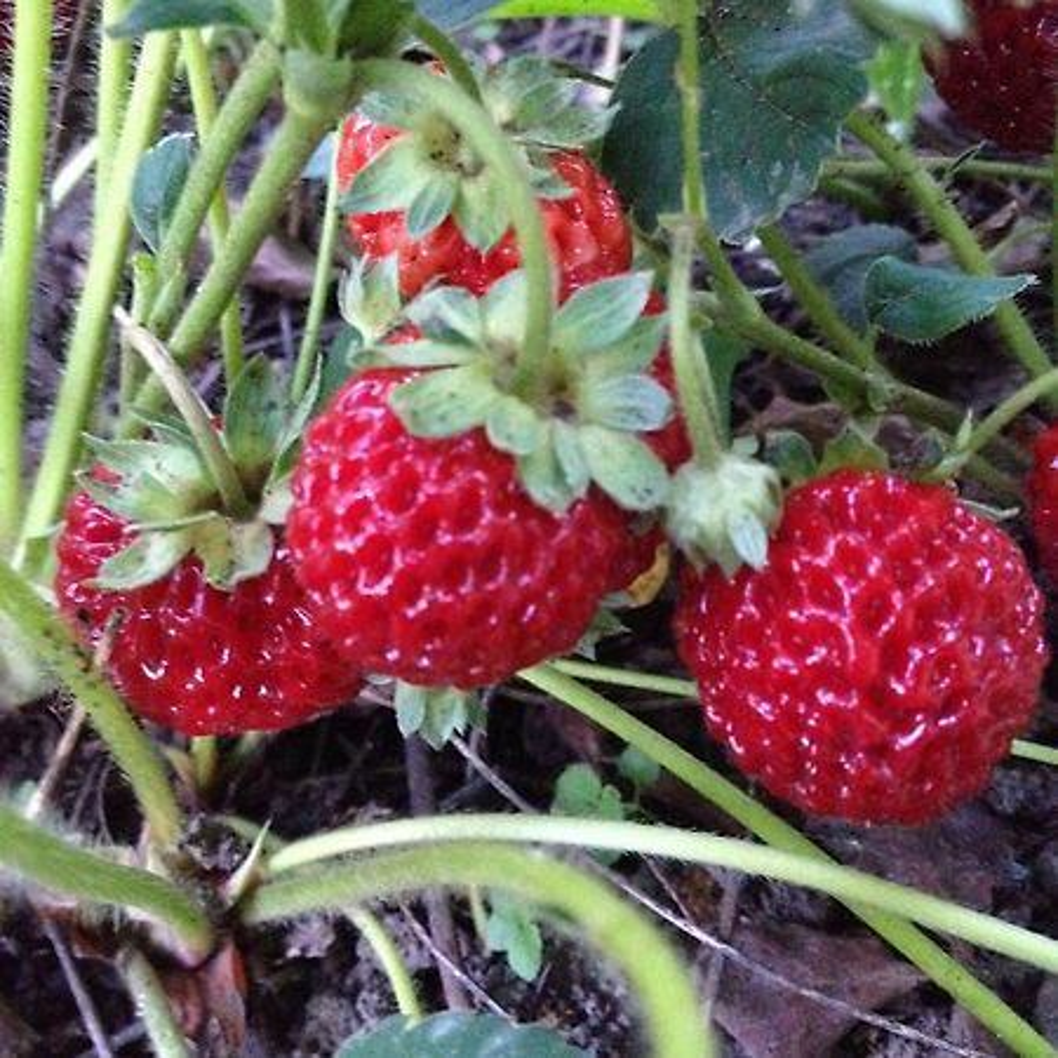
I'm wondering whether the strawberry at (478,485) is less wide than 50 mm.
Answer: Yep
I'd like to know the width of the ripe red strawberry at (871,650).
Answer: Approximately 28 mm
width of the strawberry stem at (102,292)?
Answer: Approximately 3 mm
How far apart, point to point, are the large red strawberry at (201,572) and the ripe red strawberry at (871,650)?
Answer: Approximately 56 mm
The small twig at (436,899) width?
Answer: Approximately 2 mm
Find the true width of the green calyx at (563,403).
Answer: Approximately 20 mm
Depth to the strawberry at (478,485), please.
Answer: Approximately 192 mm
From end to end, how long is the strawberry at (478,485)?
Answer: Approximately 35 mm
